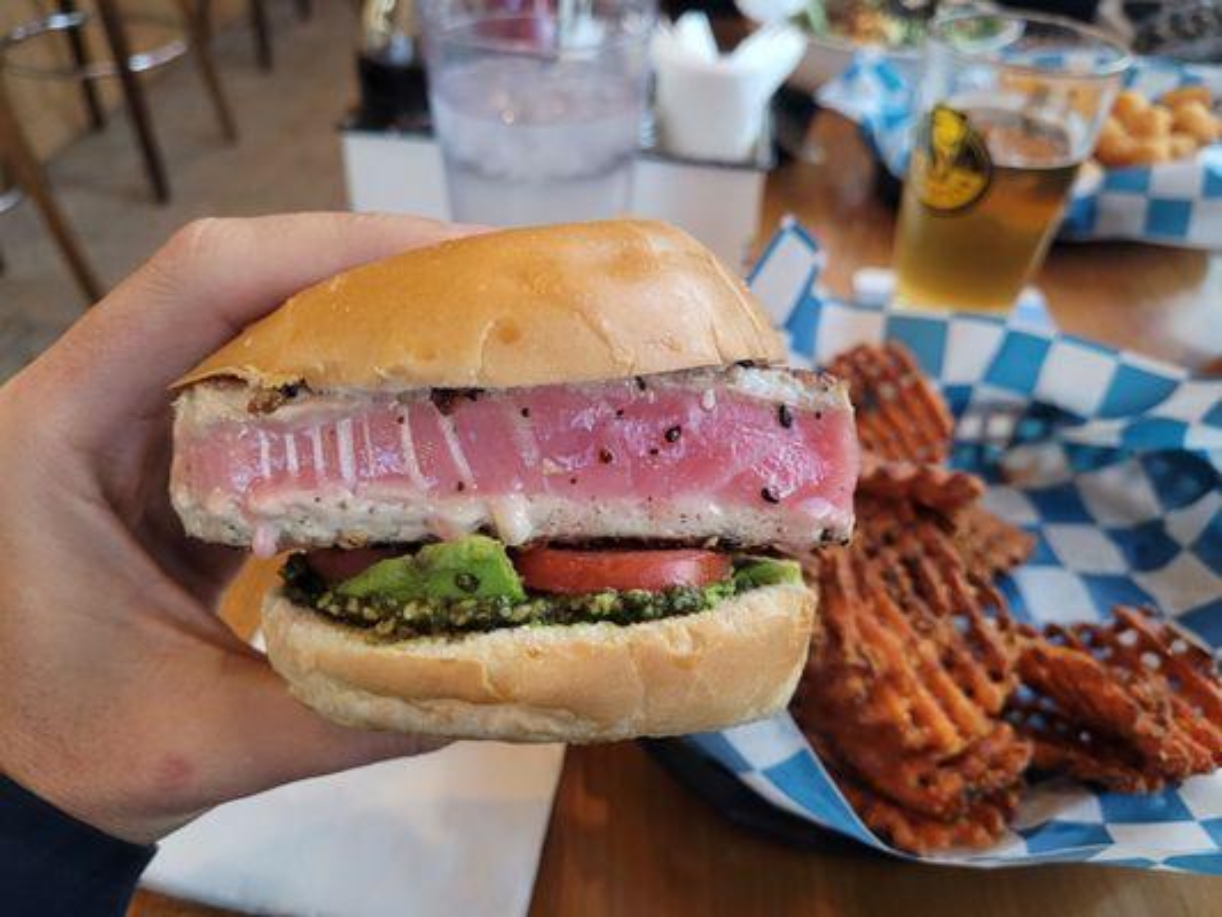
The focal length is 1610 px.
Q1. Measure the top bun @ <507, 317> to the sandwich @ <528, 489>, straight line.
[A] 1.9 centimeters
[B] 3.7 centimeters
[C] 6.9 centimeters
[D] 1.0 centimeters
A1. [B] 3.7 centimeters

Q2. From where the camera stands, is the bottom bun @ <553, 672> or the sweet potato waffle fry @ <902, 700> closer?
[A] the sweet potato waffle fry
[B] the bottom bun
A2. [B] the bottom bun

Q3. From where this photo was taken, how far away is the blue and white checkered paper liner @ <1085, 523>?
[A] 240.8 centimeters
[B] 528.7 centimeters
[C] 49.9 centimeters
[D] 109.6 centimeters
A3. [C] 49.9 centimeters

